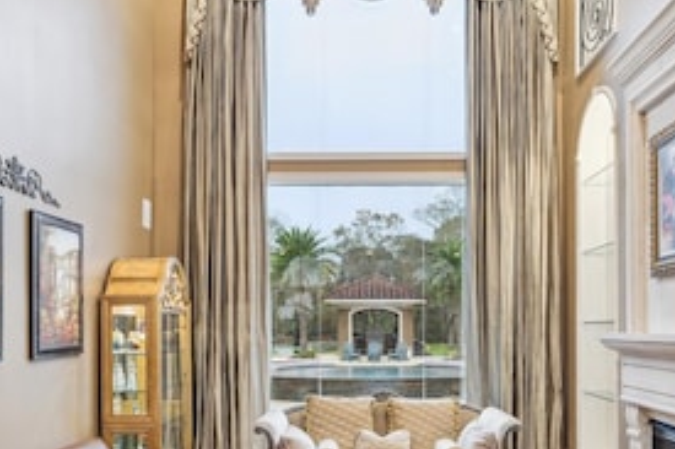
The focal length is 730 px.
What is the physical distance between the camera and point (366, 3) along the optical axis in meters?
7.04

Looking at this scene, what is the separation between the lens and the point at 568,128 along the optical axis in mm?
6463

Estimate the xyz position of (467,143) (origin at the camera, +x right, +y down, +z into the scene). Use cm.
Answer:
(116, -69, 654)

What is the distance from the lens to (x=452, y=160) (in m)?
6.77

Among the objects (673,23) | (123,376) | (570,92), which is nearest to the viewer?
(673,23)

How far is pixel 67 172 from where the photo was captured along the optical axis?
193 inches

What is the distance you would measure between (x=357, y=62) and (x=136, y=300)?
306 cm

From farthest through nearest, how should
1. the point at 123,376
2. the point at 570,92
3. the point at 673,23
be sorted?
the point at 570,92 > the point at 123,376 > the point at 673,23

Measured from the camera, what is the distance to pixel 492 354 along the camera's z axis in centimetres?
625

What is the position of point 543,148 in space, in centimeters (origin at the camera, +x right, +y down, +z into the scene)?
(181, -64, 646)

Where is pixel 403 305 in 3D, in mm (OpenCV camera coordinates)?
(621, 766, 6717)

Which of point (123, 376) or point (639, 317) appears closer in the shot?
point (639, 317)

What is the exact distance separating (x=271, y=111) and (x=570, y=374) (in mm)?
3567

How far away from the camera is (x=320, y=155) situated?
22.5 feet

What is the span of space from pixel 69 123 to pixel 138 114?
1.36m

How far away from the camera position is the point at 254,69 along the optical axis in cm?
667

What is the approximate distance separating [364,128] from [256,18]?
1.34 m

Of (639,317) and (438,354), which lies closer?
(639,317)

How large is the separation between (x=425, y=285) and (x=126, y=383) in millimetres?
2829

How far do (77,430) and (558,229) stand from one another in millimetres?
4179

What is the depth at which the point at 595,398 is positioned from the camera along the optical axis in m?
5.73

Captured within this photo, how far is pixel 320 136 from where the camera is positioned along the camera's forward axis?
272 inches

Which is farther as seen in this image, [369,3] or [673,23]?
[369,3]
